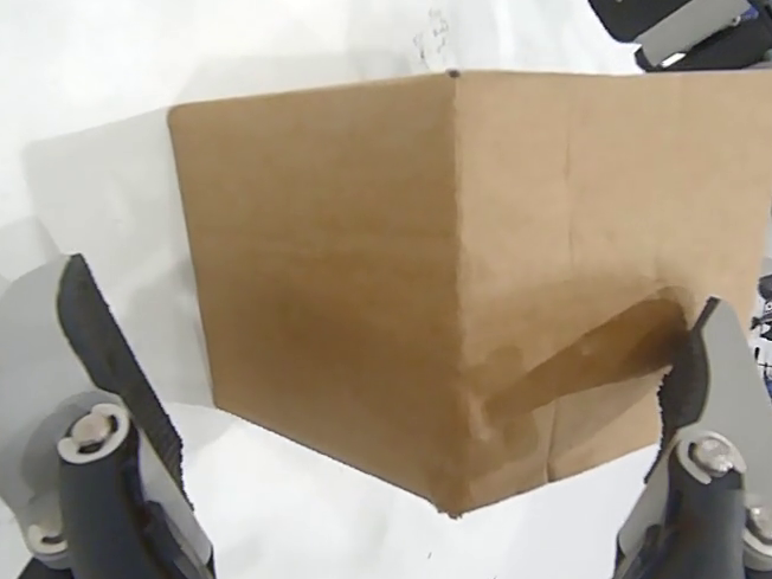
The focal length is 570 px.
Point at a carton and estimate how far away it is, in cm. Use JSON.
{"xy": [474, 257], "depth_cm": 9.2}
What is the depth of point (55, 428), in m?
0.081
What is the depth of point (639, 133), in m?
0.107
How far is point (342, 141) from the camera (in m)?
0.102
